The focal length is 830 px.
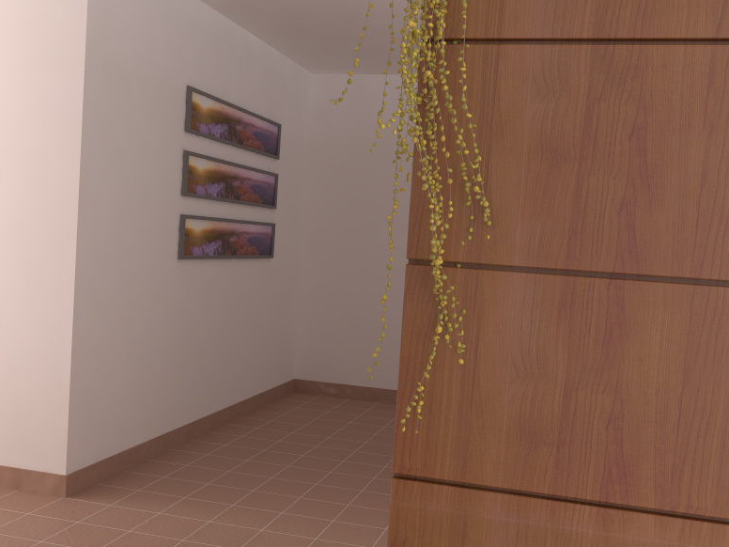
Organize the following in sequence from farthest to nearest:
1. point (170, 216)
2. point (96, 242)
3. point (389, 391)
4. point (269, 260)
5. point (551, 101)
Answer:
1. point (389, 391)
2. point (269, 260)
3. point (170, 216)
4. point (96, 242)
5. point (551, 101)

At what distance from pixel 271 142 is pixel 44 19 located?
2.24 meters

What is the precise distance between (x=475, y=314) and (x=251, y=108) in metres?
4.18

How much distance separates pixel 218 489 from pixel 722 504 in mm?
2955

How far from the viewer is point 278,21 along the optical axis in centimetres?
497

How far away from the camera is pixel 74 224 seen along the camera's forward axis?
3.67 m

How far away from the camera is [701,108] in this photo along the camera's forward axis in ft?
4.58

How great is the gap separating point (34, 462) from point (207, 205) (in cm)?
179

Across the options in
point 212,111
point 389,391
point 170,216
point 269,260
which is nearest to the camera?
point 170,216

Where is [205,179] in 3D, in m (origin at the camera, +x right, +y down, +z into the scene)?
(-0.92, -0.55, 4.83)

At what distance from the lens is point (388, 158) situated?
20.9ft

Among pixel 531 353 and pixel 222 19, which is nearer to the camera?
pixel 531 353

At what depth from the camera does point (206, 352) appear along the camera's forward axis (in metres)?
5.02

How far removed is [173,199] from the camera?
450cm

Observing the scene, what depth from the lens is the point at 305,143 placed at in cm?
647

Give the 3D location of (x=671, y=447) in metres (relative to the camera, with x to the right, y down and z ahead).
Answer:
(0.52, 0.30, 1.42)

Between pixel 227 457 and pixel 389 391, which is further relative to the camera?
pixel 389 391

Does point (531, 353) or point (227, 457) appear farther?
point (227, 457)

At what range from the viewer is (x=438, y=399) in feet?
5.00

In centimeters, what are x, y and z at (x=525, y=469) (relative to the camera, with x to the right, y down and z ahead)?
(29, 35, 148)

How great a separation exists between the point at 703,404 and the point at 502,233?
0.45 m

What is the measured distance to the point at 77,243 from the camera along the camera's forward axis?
3.68 m

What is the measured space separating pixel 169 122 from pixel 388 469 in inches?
86.3
